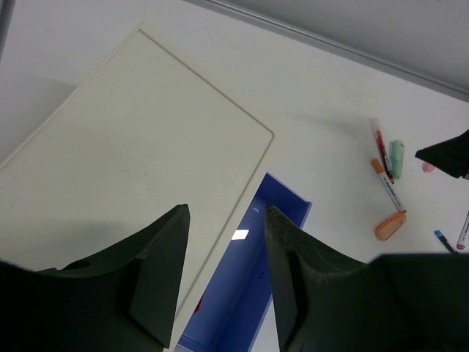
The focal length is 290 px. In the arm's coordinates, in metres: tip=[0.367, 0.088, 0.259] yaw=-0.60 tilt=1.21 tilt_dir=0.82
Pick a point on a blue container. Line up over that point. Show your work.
Blue container: pixel (227, 323)
Going straight down, the gripper lands at: (161, 246)
Offset right in the image ≈ 0.094 m
Offset up in the image ≈ -0.097 m
Image right, in the arm's axes = (cos(yaw), sin(yaw)) = (cos(-0.60), sin(-0.60)) = (0.825, -0.565)
Image up, in the arm's axes = (-sin(yaw), cos(yaw)) = (0.565, 0.825)
Move = offset right × image right + offset up × image up = 0.094 × (0.825, -0.565) + (-0.097) × (0.565, 0.825) = (0.023, -0.133) m
Target = tip + move = (0.367, 0.088) + (0.023, -0.133) = (0.390, -0.045) m
Distance to move = √(0.023² + (-0.133)²) = 0.135 m
Already lined up (within 0.02 m)? 0.135 ≥ 0.02, so no
